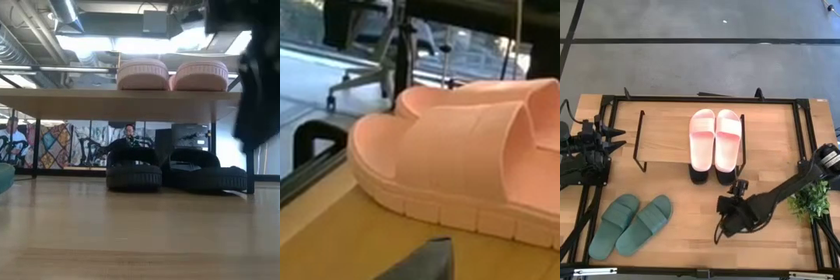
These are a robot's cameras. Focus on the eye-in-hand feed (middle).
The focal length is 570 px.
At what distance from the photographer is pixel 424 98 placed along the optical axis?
1.469ft

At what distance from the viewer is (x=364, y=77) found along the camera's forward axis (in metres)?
3.04

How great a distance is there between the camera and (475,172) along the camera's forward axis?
0.34 meters

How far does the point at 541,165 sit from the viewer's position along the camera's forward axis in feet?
1.27

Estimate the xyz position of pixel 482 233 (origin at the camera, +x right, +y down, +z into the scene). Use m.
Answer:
(0.039, 0.058, 0.348)

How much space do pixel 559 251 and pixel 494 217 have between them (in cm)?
4.4

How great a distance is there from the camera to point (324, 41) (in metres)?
2.70

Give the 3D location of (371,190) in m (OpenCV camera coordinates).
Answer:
(-0.031, 0.034, 0.384)

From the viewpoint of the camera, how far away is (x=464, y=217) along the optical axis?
0.35 metres

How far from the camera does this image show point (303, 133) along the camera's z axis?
2.554ft

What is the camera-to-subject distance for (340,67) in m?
3.44

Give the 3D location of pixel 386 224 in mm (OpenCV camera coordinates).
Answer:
(-21, 55, 370)

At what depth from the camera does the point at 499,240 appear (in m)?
0.34

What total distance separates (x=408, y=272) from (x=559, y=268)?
24.9 cm
